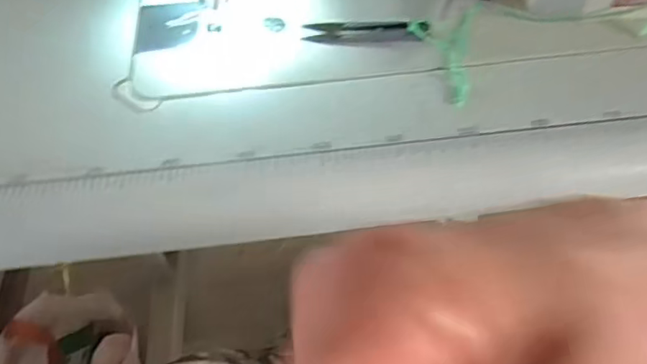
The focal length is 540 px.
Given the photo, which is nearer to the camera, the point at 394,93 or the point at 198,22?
the point at 394,93

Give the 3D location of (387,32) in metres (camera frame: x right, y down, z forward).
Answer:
(0.050, -0.116, 0.420)

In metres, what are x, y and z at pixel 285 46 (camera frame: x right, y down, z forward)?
(-0.030, -0.106, 0.426)

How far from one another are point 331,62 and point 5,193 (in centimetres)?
24.1

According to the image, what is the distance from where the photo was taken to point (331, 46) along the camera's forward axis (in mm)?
421

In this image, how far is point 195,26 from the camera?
44.2 centimetres

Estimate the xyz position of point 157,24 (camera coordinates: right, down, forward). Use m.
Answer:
(-0.136, -0.130, 0.446)

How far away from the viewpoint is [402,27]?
42.0 centimetres

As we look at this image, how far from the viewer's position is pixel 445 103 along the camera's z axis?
37.7 centimetres

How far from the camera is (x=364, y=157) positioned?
1.169ft

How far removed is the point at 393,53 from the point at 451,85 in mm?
53

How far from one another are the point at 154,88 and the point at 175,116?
3.6cm

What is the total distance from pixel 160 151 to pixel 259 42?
0.411ft

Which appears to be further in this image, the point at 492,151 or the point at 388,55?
the point at 388,55

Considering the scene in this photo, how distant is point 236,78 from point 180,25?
0.256 ft

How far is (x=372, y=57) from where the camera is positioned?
1.342ft

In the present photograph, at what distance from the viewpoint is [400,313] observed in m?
0.087

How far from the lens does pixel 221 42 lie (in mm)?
430

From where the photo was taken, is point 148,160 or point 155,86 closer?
point 148,160

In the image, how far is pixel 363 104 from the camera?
386 mm
